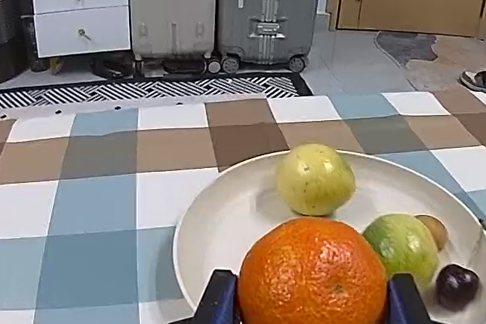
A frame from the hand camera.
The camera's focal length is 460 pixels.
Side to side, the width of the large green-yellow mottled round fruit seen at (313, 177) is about 0.05 m.
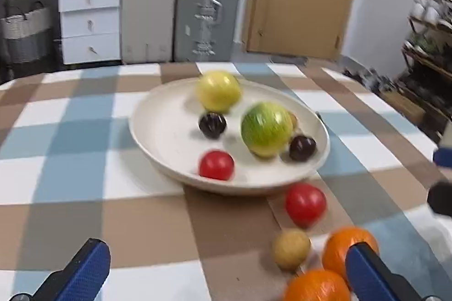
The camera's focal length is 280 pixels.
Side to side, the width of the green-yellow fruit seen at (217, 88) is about 0.05 m.
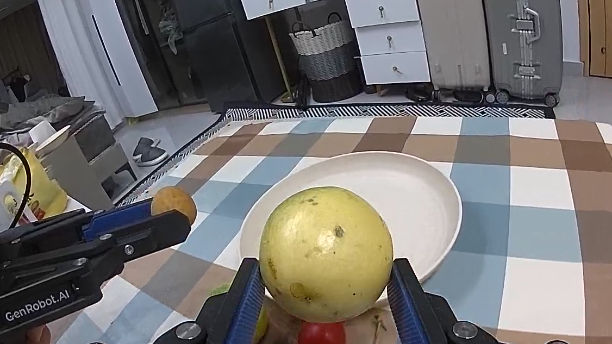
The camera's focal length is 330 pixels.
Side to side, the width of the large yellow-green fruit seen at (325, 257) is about 0.04 m.
